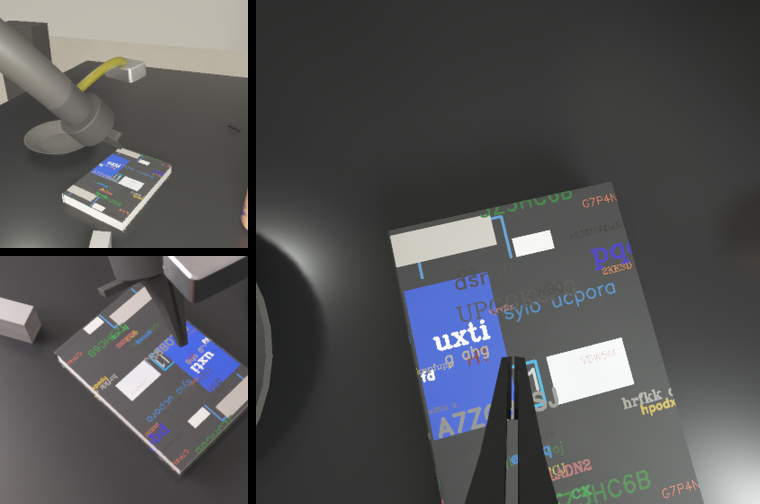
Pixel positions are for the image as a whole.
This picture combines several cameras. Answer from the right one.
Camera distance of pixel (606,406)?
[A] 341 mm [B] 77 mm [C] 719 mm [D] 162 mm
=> D
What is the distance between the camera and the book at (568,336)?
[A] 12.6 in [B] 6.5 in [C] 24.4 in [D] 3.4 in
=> B
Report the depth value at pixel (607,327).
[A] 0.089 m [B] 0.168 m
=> B
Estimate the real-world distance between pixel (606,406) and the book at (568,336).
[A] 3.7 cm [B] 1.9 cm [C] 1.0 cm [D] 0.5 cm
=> A
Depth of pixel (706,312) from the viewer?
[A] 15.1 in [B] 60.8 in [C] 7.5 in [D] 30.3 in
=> C
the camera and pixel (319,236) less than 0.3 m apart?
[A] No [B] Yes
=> B
